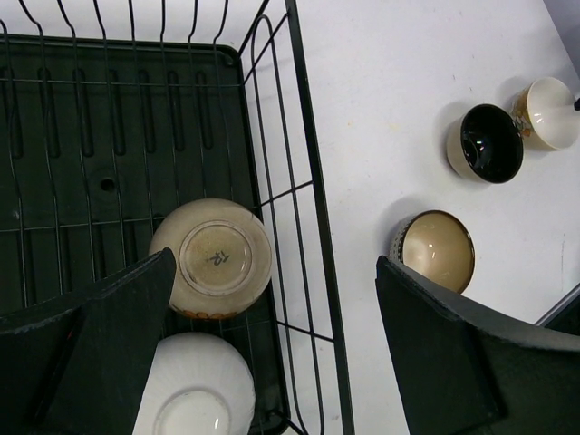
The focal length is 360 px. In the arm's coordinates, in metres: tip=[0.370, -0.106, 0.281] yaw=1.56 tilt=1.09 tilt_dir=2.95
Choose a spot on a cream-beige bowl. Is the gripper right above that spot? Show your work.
Cream-beige bowl: at (218, 242)
Spot straight below the gripper: (224, 271)
Gap right in the image ≈ -0.005 m
Gap up in the image ≈ 0.024 m
Image right, in the arm's axes = (cos(yaw), sin(yaw)) = (cos(1.56), sin(1.56)) = (0.011, 1.000)
Image up, in the arm's axes = (-sin(yaw), cos(yaw)) = (-1.000, 0.011)
Move = gap right × image right + gap up × image up = -0.005 × (0.011, 1.000) + 0.024 × (-1.000, 0.011) = (-0.024, -0.005) m
Goal = tip + move = (0.370, -0.106) + (-0.024, -0.005) = (0.346, -0.111) m
Length of the move = √((-0.024)² + (-0.005)²) = 0.025 m
Lined up (within 0.02 m)? 0.025 ≥ 0.02, so no
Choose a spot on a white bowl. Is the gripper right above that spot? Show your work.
White bowl: at (198, 393)
Spot straight below the gripper: (224, 271)
Gap right in the image ≈ -0.016 m
Gap up in the image ≈ -0.091 m
Image right, in the arm's axes = (cos(yaw), sin(yaw)) = (cos(1.56), sin(1.56)) = (0.011, 1.000)
Image up, in the arm's axes = (-sin(yaw), cos(yaw)) = (-1.000, 0.011)
Move = gap right × image right + gap up × image up = -0.016 × (0.011, 1.000) + (-0.091) × (-1.000, 0.011) = (0.091, -0.017) m
Goal = tip + move = (0.370, -0.106) + (0.091, -0.017) = (0.461, -0.123) m
Length of the move = √(0.091² + (-0.017)²) = 0.093 m
Lined up (within 0.02 m)? 0.093 ≥ 0.02, so no
